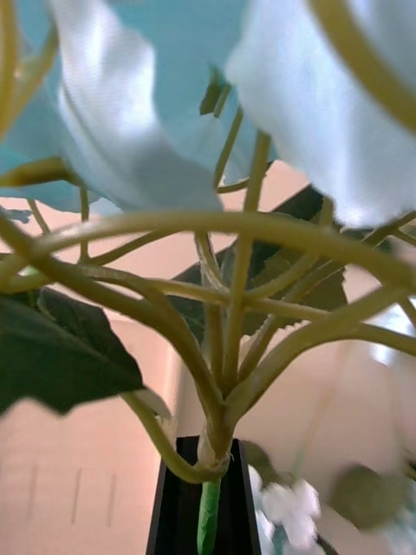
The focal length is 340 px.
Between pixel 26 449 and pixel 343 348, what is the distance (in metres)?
0.455

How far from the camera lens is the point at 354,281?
473 mm

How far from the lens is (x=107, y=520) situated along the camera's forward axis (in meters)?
0.455

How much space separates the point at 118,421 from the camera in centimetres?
45.7

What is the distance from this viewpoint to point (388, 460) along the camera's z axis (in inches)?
18.72

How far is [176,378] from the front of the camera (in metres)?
0.433

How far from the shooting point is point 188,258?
472 millimetres

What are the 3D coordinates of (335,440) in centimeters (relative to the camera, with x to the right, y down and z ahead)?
(18.2, 22.8, 47.4)

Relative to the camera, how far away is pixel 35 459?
0.453 m

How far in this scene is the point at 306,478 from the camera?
472mm

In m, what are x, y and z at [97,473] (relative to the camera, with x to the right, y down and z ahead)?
(-0.147, 0.264, 0.455)

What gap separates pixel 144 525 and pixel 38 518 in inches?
5.59

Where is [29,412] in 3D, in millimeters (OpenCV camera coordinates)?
(-238, 182, 454)

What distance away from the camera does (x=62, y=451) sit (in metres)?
0.454

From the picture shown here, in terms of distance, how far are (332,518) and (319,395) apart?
175mm

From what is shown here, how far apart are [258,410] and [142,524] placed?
0.219 meters

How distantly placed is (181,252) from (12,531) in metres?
0.435

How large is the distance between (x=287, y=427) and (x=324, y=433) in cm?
5.3
